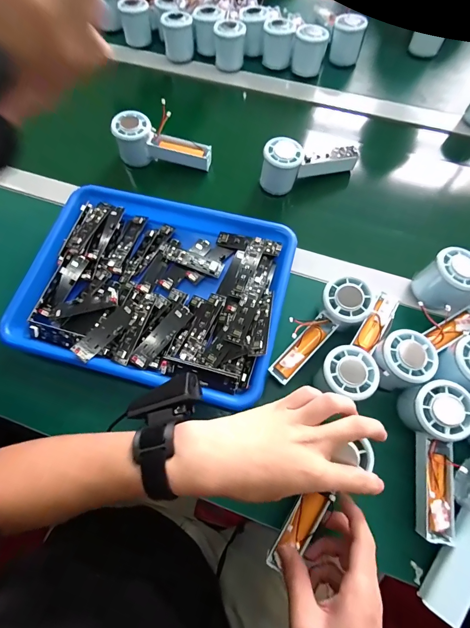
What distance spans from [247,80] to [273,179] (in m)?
0.29

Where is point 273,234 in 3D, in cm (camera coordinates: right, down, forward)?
(5.3, -11.0, 44.3)

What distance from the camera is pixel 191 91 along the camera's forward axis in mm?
680

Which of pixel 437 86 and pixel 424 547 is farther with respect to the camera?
pixel 437 86

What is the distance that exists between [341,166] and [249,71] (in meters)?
0.32

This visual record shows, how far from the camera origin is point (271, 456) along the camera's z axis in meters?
0.25

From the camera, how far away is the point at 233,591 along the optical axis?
0.44m

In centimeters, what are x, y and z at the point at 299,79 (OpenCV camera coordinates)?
(12.4, -44.8, 61.2)

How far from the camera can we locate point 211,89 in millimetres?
671

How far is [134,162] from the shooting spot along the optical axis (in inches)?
20.72

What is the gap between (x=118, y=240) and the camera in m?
0.46

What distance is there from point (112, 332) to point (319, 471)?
11.00 inches

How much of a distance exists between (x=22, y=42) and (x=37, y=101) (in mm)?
37

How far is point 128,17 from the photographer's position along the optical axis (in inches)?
24.27

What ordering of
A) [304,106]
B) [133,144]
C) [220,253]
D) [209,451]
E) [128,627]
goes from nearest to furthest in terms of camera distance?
[209,451], [128,627], [220,253], [133,144], [304,106]

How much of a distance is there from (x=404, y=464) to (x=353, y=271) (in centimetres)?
23.8

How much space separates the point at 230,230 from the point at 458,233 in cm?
113.1

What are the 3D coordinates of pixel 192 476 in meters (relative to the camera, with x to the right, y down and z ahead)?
(-0.032, 0.124, 0.245)

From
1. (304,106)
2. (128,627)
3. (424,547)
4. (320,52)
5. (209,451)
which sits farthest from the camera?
(304,106)

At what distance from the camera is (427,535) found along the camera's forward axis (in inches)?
12.15

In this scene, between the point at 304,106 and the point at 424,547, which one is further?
the point at 304,106

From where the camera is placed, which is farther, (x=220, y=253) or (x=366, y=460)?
(x=220, y=253)

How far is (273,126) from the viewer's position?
71.9 centimetres
